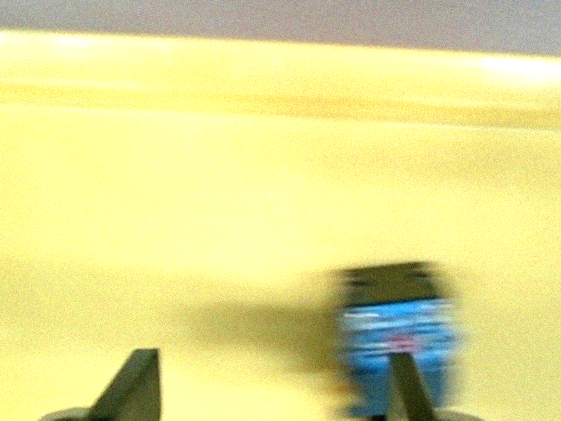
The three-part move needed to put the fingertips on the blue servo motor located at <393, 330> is 35 mm right, 12 mm up and 5 mm forward.
